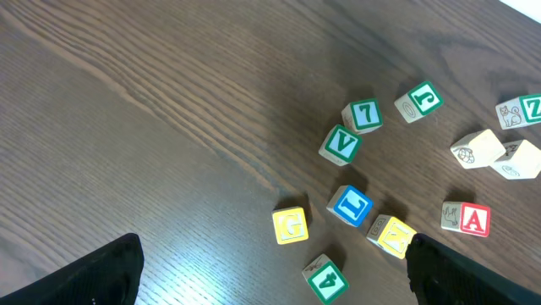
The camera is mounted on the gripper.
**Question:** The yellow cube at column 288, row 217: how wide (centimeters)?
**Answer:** 3.0 centimeters

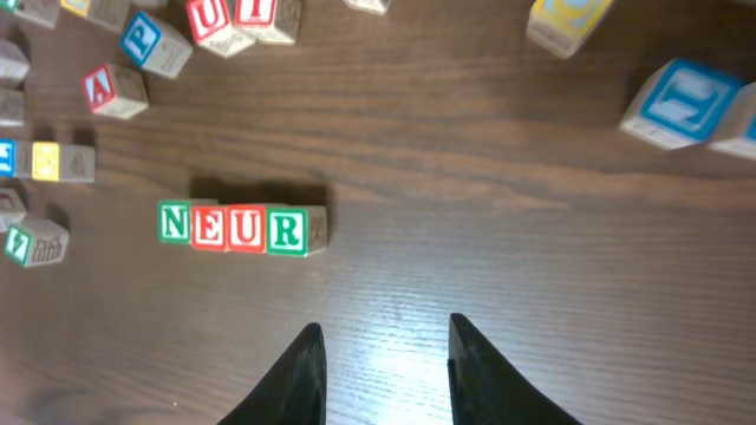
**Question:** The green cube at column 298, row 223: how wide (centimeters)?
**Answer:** 3.8 centimeters

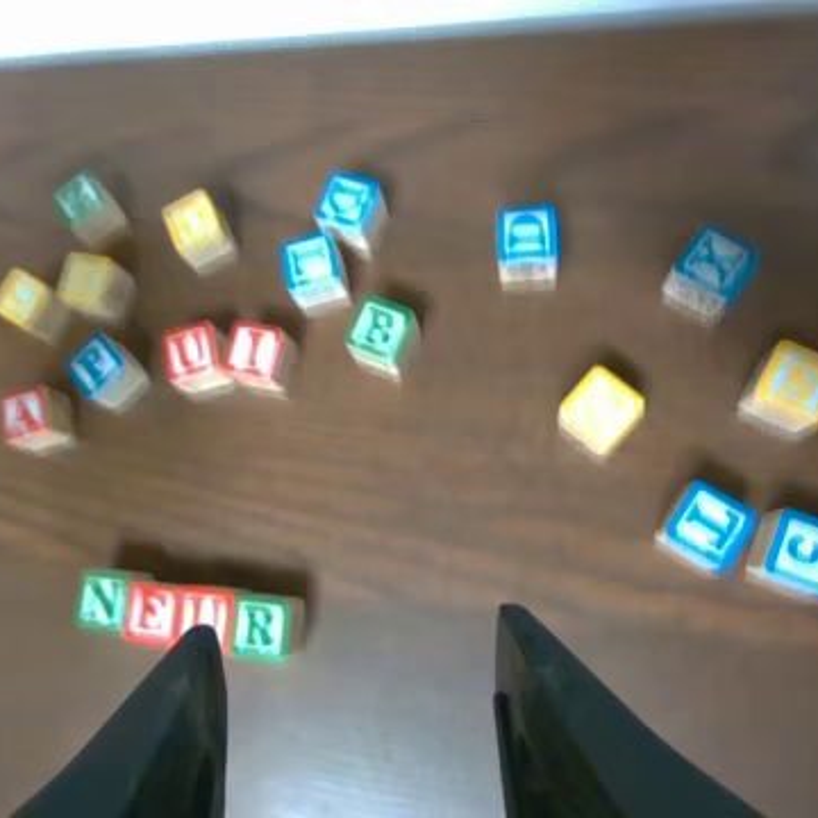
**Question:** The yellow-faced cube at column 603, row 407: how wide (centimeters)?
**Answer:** 3.2 centimeters

